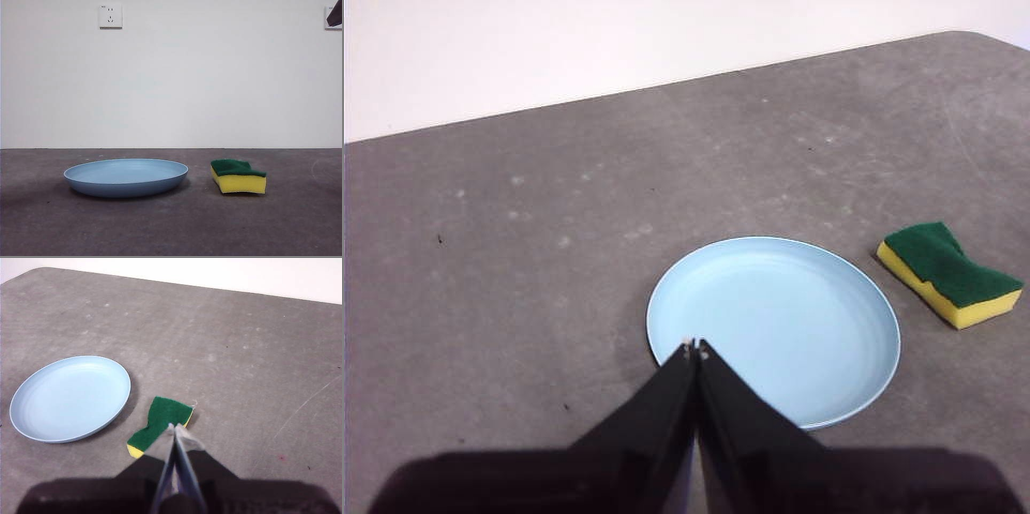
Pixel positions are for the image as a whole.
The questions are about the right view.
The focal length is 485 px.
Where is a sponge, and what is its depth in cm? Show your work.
Pixel: (950, 272)
Opposite edges: (925, 302), (964, 252)
Size in the image = sqrt((964 - 925)**2 + (302 - 252)**2) = 63 px
Physical size ~ 5.9 cm
Depth = focal length * physical size / size in the image = 485 * 5.9 / 63 = 45.4 cm
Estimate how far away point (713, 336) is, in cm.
41.0
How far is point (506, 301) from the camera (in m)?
0.448
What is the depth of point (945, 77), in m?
0.849
